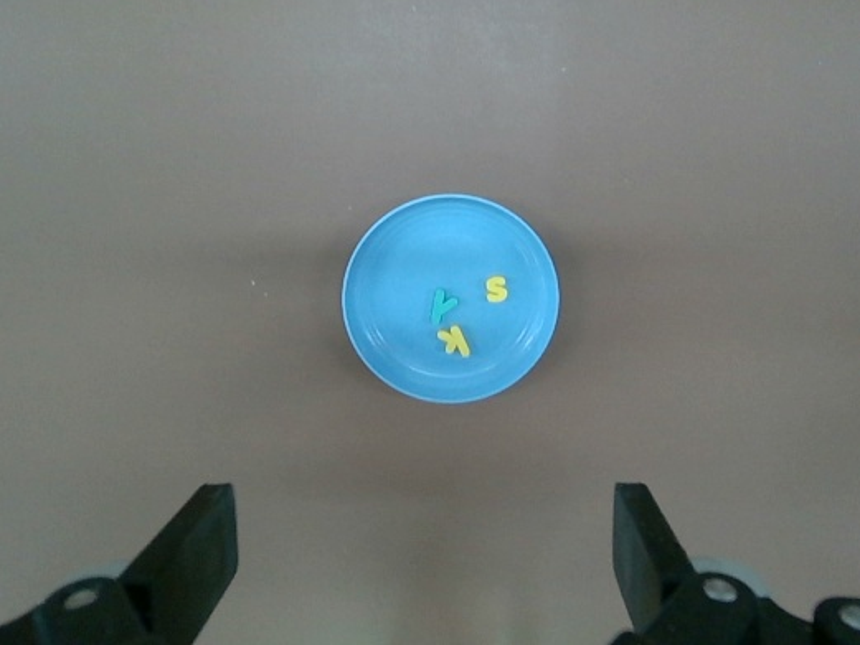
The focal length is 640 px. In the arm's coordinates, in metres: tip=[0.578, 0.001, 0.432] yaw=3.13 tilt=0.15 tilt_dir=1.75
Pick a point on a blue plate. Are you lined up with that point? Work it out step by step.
Blue plate: at (449, 291)
Spot straight below the gripper: (442, 215)
Offset right in the picture ~ 0.005 m
Offset up in the picture ~ -0.072 m
Picture right, in the arm's axes = (cos(yaw), sin(yaw)) = (cos(3.13), sin(3.13)) = (-1.000, 0.012)
Picture up, in the arm's axes = (-sin(yaw), cos(yaw)) = (-0.012, -1.000)
Move = offset right * picture right + offset up * picture up = 0.005 * (-1.000, 0.012) + (-0.072) * (-0.012, -1.000) = (-0.004, 0.072) m
Target = tip + move = (0.578, 0.001) + (-0.004, 0.072) = (0.574, 0.073) m
Distance to move = sqrt((-0.004)**2 + 0.072**2) = 0.072 m
Lined up (within 0.02 m)? 0.072 >= 0.02, so no
